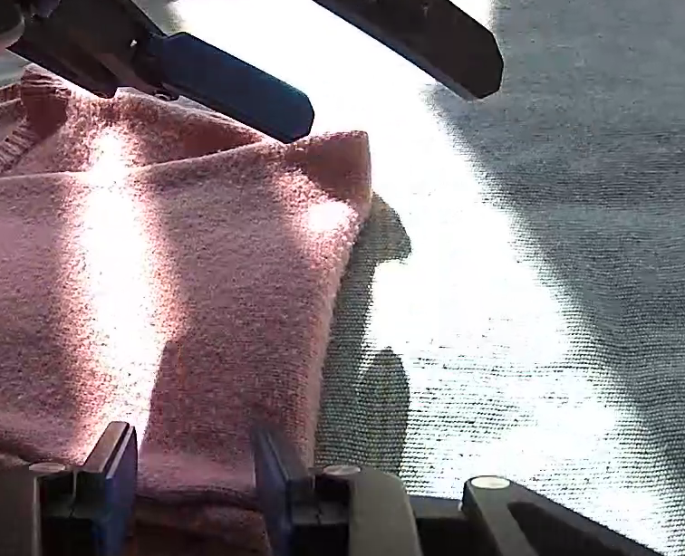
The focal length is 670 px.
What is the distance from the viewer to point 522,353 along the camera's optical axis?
0.21m

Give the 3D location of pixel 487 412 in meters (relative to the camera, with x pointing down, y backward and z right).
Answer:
(0.039, -0.195, 0.044)

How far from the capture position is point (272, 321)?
205 mm

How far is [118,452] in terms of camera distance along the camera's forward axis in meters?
0.11

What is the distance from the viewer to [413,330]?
213 mm

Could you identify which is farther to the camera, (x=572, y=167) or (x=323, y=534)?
(x=572, y=167)

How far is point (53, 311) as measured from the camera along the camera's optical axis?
0.701ft

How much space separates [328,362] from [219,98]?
89mm

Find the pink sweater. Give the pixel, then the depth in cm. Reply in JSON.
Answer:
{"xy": [122, 279], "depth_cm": 22.5}

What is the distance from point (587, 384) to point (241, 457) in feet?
0.35

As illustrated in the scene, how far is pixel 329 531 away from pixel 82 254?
177mm

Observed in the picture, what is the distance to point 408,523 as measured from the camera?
8.1 cm

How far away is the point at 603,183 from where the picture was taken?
0.823 feet

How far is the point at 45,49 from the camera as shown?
6.99 inches

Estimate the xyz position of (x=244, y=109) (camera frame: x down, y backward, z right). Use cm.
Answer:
(-5.3, -20.8, -3.0)

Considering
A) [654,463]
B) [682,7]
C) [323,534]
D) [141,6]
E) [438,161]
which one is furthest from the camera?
[141,6]

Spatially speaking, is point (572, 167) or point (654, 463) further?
point (572, 167)

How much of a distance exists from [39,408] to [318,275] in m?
0.10
